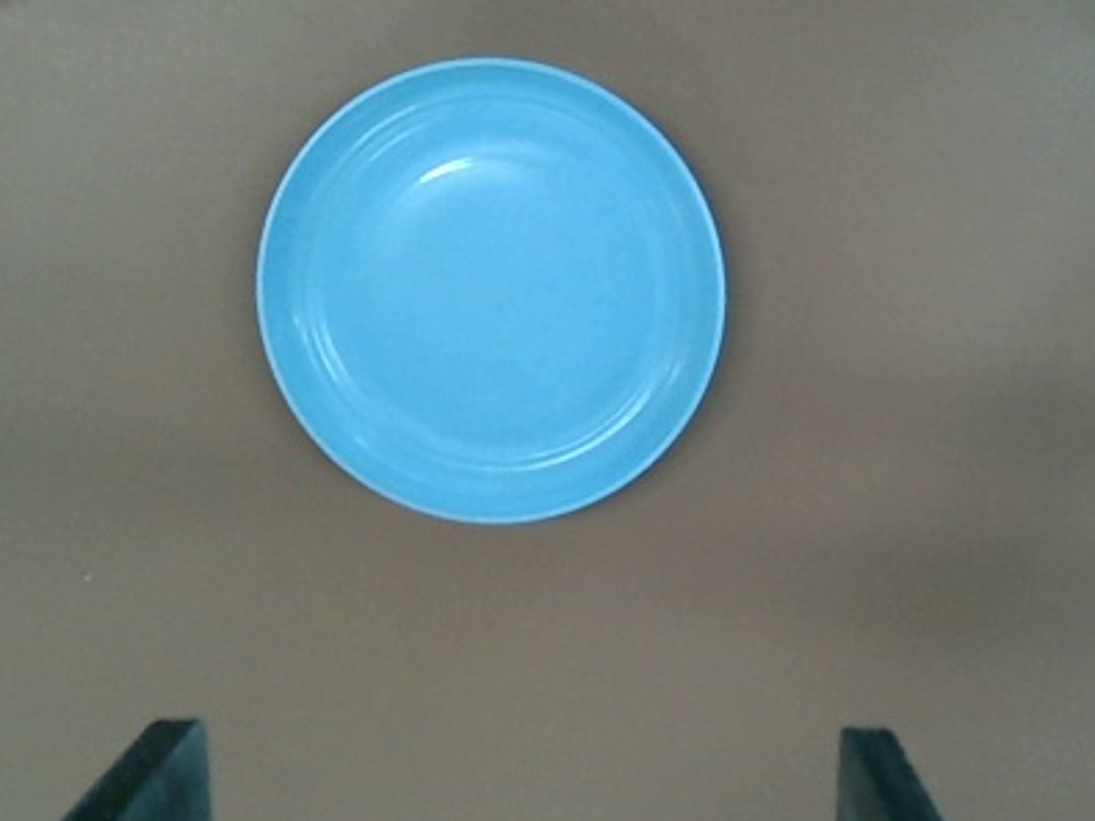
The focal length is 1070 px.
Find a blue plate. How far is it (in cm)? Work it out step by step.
Pixel: (496, 277)
Opposite edges: (258, 290), (723, 290)
Span in the image = 723 - 258 = 465 px
Physical span ≈ 19.9 cm
Depth = focal length × physical span / span in the image = 1070 × 19.9 / 465 = 45.8 cm
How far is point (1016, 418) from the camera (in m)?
0.483
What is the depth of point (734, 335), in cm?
48.0
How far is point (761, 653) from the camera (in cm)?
50.8
